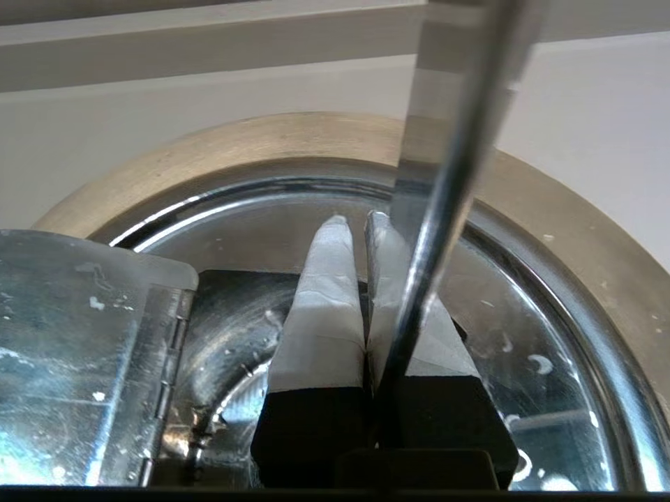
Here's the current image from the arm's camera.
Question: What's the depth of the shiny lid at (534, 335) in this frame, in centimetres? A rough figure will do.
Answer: It's about 17 centimetres away.

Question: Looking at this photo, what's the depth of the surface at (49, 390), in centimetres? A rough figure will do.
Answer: About 13 centimetres from the camera.

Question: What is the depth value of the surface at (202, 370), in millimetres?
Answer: Its depth is about 160 millimetres.

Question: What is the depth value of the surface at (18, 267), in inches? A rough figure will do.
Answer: 6 inches.

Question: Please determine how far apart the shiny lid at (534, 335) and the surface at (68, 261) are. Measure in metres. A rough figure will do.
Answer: Just about 0.17 metres.

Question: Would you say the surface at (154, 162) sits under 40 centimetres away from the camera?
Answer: Yes

